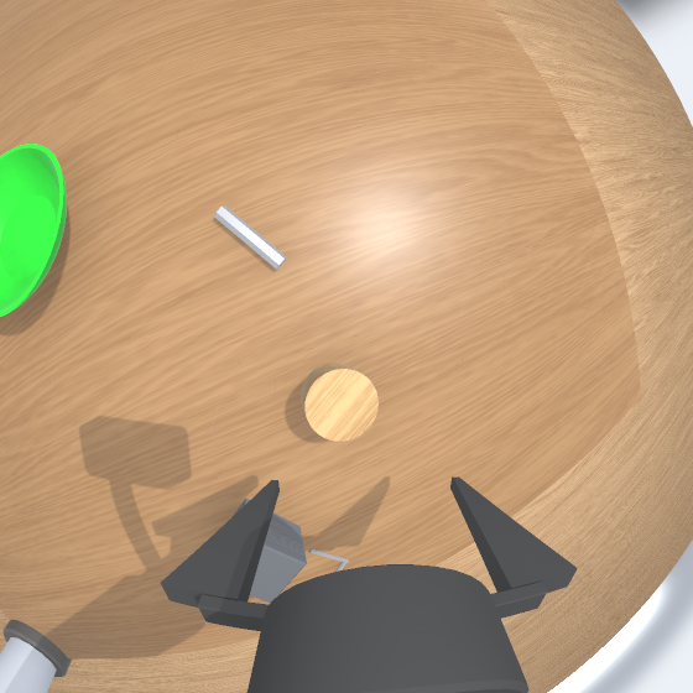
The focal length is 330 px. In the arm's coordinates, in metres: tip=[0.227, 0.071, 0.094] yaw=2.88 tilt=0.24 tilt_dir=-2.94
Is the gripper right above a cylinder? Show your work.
Cylinder: pixel (339, 401)
Spot straight below the gripper: (348, 455)
Gap right in the picture ≈ -0.010 m
Gap up in the picture ≈ 0.043 m
Picture right, in the arm's axes = (cos(yaw), sin(yaw)) = (cos(2.88), sin(2.88)) = (-0.966, 0.259)
Picture up, in the arm's axes = (-sin(yaw), cos(yaw)) = (-0.259, -0.966)
Move = gap right · picture right + gap up · picture up = -0.010 · (-0.966, 0.259) + 0.043 · (-0.259, -0.966) = (-0.001, -0.044) m
New position = tip + move = (0.227, 0.071) + (-0.001, -0.044) = (0.226, 0.027) m
Distance to move = √((-0.001)² + (-0.044)²) = 0.044 m
Lined up (within 0.02 m)? 0.044 ≥ 0.02, so no
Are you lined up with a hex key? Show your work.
Hex key: pixel (333, 557)
Spot straight below the gripper: (348, 455)
Gap right in the picture ≈ -0.012 m
Gap up in the picture ≈ -0.081 m
Picture right, in the arm's axes = (cos(yaw), sin(yaw)) = (cos(2.88), sin(2.88)) = (-0.966, 0.259)
Picture up, in the arm's axes = (-sin(yaw), cos(yaw)) = (-0.259, -0.966)
Move = gap right · picture right + gap up · picture up = -0.012 · (-0.966, 0.259) + (-0.081) · (-0.259, -0.966) = (0.033, 0.075) m
New position = tip + move = (0.227, 0.071) + (0.033, 0.075) = (0.260, 0.146) m
Distance to move = √(0.033² + 0.075²) = 0.082 m
Lined up (within 0.02 m)? 0.082 ≥ 0.02, so no
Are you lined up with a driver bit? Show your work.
Driver bit: pixel (250, 236)
Spot straight below the gripper: (348, 455)
Gap right in the picture ≈ -0.058 m
Gap up in the picture ≈ 0.131 m
Picture right, in the arm's axes = (cos(yaw), sin(yaw)) = (cos(2.88), sin(2.88)) = (-0.966, 0.259)
Picture up, in the arm's axes = (-sin(yaw), cos(yaw)) = (-0.259, -0.966)
Move = gap right · picture right + gap up · picture up = -0.058 · (-0.966, 0.259) + 0.131 · (-0.259, -0.966) = (0.022, -0.142) m
New position = tip + move = (0.227, 0.071) + (0.022, -0.142) = (0.249, -0.071) m
Distance to move = √(0.022² + (-0.142)²) = 0.144 m
Lined up (within 0.02 m)? 0.144 ≥ 0.02, so no
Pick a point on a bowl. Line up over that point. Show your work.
Bowl: pixel (29, 220)
Spot straight below the gripper: (348, 455)
Gap right in the picture ≈ -0.221 m
Gap up in the picture ≈ 0.157 m
Picture right, in the arm's axes = (cos(yaw), sin(yaw)) = (cos(2.88), sin(2.88)) = (-0.966, 0.259)
Picture up, in the arm's axes = (-sin(yaw), cos(yaw)) = (-0.259, -0.966)
Move = gap right · picture right + gap up · picture up = -0.221 · (-0.966, 0.259) + 0.157 · (-0.259, -0.966) = (0.173, -0.209) m
New position = tip + move = (0.227, 0.071) + (0.173, -0.209) = (0.400, -0.138) m
Distance to move = √(0.173² + (-0.209)²) = 0.271 m
Lined up to begin with (within 0.02 m)? 0.271 ≥ 0.02, so no
